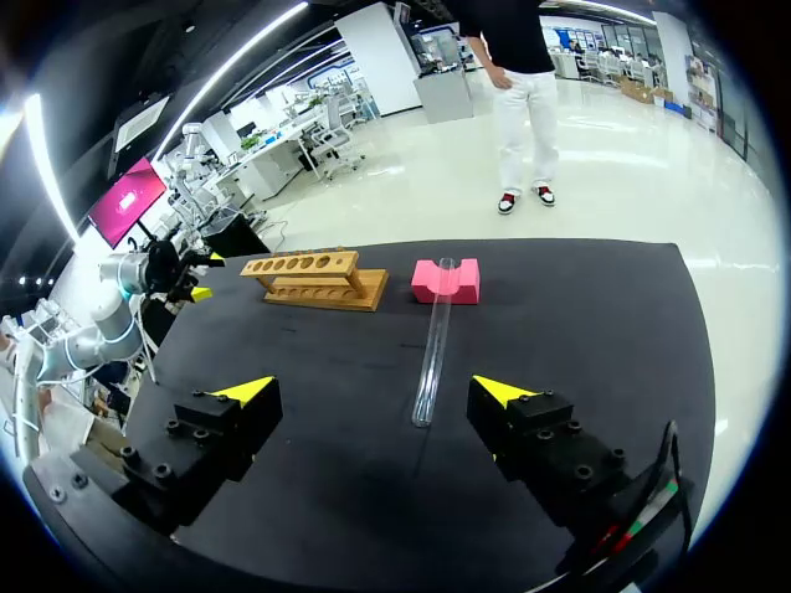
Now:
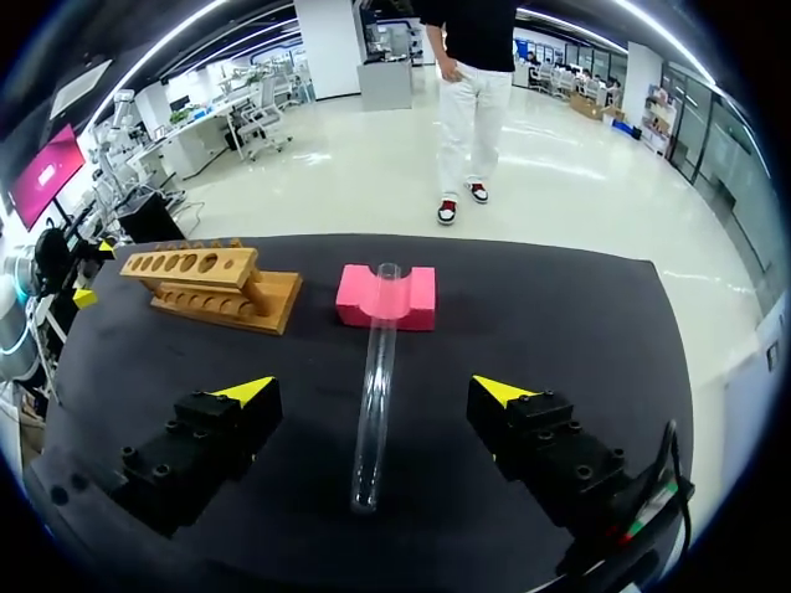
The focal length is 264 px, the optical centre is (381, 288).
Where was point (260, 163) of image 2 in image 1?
[337, 181]
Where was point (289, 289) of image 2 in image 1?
[379, 280]
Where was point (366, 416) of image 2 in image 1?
[430, 360]
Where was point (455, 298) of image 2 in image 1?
[495, 281]
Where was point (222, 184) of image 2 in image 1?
[303, 203]
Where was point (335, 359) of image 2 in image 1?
[411, 324]
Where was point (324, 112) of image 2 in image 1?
[391, 127]
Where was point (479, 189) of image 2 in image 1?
[546, 192]
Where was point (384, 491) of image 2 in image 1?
[437, 413]
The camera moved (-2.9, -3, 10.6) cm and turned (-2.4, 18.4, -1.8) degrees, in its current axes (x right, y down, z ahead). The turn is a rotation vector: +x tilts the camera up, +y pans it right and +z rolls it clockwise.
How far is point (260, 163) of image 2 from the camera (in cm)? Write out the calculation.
Match in image 1: (337, 181)
Lens distortion: too large to triangulate
Depth by eye ≈ 240.5 cm
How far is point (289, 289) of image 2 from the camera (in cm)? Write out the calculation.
Match in image 1: (379, 280)
Lens distortion: small
Corrected for the turn = (379, 280) rotated by (2.4, -18.4, 1.8) degrees = (291, 267)
Shift in y = 267 - 289 = -22 px
Pixels from centre = 267 - 288 = -21 px
Depth = (focal length · move down - pixels from centre · move ahead) / shift = (264 · (-3) - (-21) · 10.6) / (-22) = (-792 - (-222.6)) / (-22) = -569.4 / (-22) = 25.9 cm
